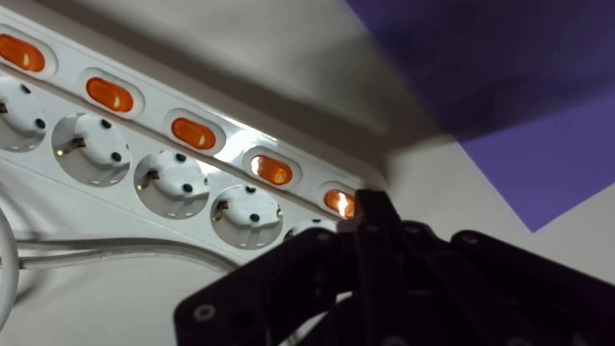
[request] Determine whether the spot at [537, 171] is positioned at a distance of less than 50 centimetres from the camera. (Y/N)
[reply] Y
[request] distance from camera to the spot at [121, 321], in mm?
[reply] 272 millimetres
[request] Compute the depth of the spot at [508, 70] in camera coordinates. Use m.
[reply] 0.190 metres
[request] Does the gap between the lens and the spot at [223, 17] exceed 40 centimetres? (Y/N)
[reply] N
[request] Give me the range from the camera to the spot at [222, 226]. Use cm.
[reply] 19.9 centimetres
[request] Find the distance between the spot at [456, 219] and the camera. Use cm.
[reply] 22.8 centimetres
